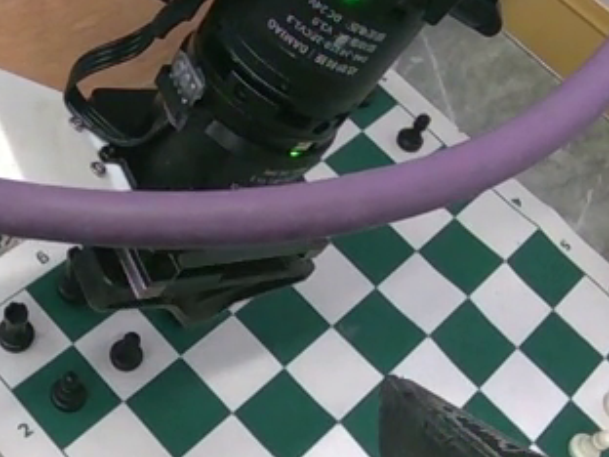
What depth does the camera see the surface at 442,385 at?
approx. 0.441 m
What's the camera depth reading for the surface at 477,260?
approx. 0.492 m
Please report the distance between the lens and the surface at 576,247.
approx. 0.521 m
Which of the surface at 55,204 and the surface at 428,90 is the camera farther from?
the surface at 428,90
From this vantage point, how far off is the surface at 576,329?
approx. 0.489 m
Please report the distance between the lens and the surface at 563,315.
approx. 0.490 m
